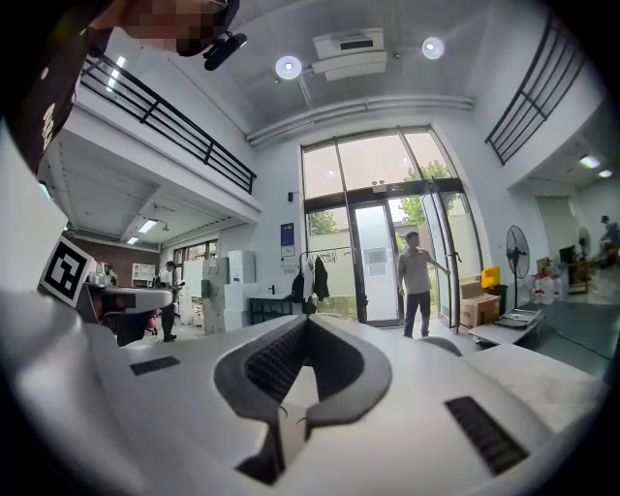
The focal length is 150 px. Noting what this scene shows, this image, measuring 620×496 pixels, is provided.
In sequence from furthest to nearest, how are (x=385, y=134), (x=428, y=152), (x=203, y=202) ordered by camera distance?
(x=385, y=134) > (x=428, y=152) > (x=203, y=202)

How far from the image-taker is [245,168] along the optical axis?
3052 mm

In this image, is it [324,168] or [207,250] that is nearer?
[324,168]

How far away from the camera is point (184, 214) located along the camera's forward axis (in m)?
2.778

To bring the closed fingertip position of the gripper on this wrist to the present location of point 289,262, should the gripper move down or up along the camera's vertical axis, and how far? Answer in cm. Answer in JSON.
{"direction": "down", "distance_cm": 27.3}

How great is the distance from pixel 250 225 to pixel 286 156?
1.909 m

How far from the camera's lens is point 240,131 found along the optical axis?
3020 millimetres

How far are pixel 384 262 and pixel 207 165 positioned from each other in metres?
3.606

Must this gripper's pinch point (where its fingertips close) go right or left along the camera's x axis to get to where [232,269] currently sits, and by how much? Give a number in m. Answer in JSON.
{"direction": "left", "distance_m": 1.581}

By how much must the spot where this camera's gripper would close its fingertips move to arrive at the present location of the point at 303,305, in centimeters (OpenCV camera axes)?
(-13.4, 101.3, 233.2)

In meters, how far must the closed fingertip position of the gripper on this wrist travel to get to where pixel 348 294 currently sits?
2.655

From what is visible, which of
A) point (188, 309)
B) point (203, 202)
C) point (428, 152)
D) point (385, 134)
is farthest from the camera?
point (188, 309)

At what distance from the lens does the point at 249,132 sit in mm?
3176

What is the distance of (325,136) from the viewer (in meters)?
3.198

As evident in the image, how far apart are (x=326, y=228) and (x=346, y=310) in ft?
5.370

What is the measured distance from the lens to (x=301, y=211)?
2.942 meters

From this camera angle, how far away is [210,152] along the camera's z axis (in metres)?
2.124

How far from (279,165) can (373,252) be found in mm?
2927

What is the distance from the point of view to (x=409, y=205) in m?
2.500

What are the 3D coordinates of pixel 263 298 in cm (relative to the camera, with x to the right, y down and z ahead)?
(-81.0, 91.8, 232.5)

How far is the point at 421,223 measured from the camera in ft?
7.794

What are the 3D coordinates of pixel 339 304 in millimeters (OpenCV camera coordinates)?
(512, 1103, 2549)

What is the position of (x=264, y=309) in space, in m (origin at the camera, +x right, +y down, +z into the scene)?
(-0.900, 1.247, 2.602)

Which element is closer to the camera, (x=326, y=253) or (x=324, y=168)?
(x=326, y=253)

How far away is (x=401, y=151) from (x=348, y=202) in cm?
179.7

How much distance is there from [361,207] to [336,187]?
0.719 m

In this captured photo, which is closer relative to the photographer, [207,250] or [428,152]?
[428,152]
